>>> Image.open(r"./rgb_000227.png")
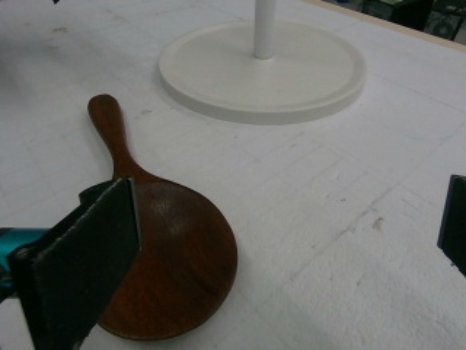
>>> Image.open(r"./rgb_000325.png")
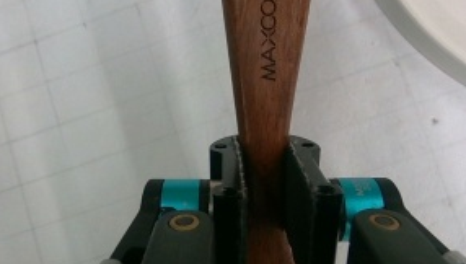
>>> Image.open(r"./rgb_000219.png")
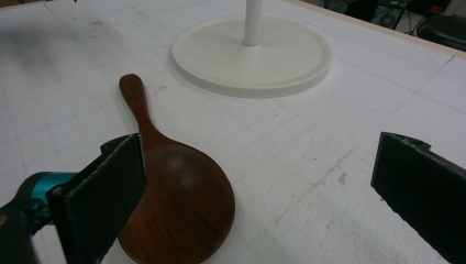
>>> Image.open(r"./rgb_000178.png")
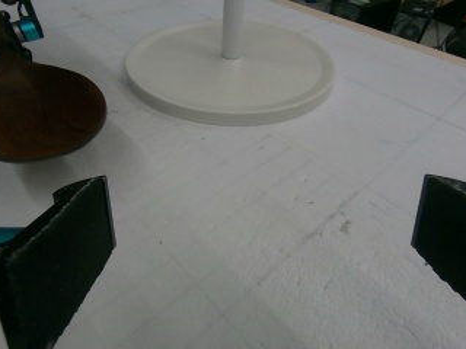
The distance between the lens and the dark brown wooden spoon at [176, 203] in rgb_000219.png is 149 millimeters.
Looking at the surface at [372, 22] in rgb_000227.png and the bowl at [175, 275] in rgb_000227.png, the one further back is the surface at [372, 22] in rgb_000227.png.
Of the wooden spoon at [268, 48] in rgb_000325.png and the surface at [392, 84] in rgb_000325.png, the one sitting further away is the surface at [392, 84] in rgb_000325.png.
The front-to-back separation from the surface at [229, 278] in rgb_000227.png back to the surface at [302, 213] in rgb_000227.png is 38 millimeters.
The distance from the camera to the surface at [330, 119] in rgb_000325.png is 145 millimeters.
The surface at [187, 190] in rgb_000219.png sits 156 millimeters from the camera.
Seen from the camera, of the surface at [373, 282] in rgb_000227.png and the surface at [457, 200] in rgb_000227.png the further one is the surface at [373, 282] in rgb_000227.png.
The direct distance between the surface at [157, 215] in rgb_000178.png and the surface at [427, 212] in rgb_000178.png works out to 139 millimeters.
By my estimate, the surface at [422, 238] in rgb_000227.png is 172 millimeters from the camera.
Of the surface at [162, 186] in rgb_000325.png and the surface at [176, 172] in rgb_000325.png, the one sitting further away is the surface at [176, 172] in rgb_000325.png.
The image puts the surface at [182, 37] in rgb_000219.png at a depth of 331 millimeters.
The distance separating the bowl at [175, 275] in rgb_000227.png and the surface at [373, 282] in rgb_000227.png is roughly 98 millimeters.
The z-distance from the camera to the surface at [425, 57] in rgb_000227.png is 341 millimeters.
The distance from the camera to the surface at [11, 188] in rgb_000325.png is 149 millimeters.
